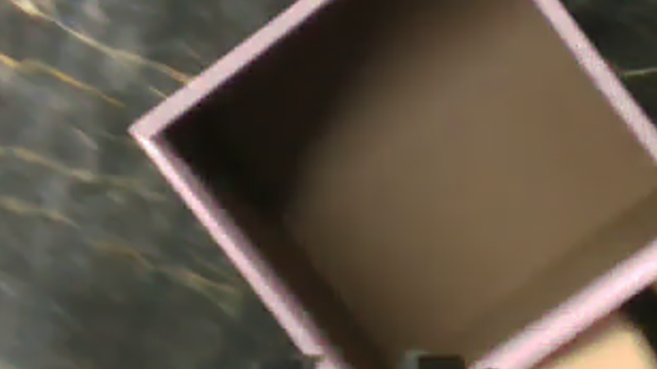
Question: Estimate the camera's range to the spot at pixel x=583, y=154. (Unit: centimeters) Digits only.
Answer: 39.4

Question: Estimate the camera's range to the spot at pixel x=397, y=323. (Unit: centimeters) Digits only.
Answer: 41.6

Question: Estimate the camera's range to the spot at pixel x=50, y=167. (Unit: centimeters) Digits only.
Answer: 42.2

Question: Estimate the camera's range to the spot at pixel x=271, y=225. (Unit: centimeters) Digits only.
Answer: 41.3

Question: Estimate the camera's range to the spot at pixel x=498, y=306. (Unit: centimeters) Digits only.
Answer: 41.0

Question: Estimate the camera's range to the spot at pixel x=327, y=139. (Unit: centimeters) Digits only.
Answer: 40.4

